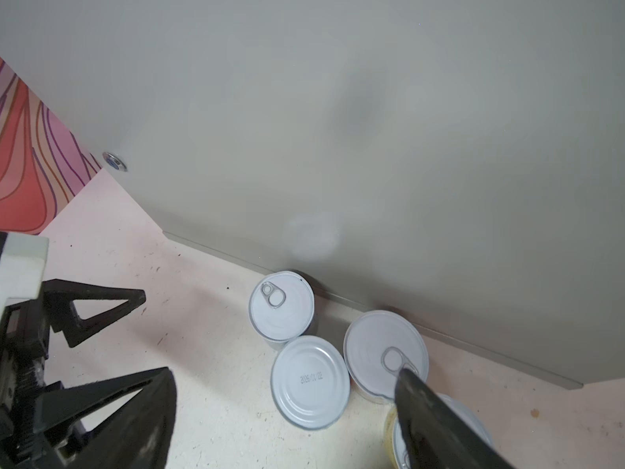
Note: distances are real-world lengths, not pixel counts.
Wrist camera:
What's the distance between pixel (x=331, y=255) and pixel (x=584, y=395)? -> Approximately 27.2 cm.
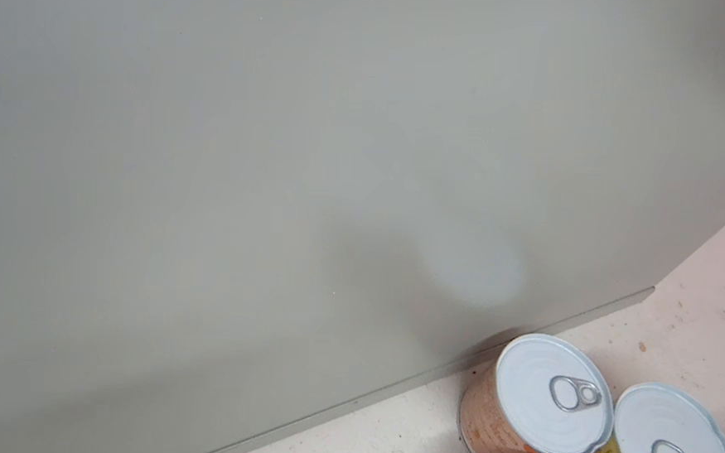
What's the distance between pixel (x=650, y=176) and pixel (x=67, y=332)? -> Approximately 26.1 cm.
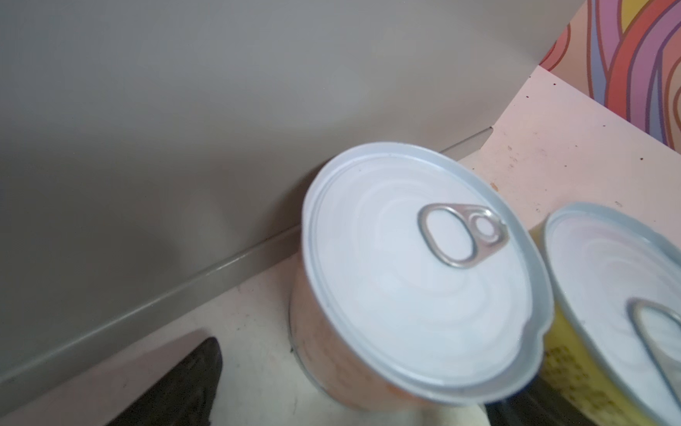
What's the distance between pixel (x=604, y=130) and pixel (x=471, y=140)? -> Approximately 25.2 cm.
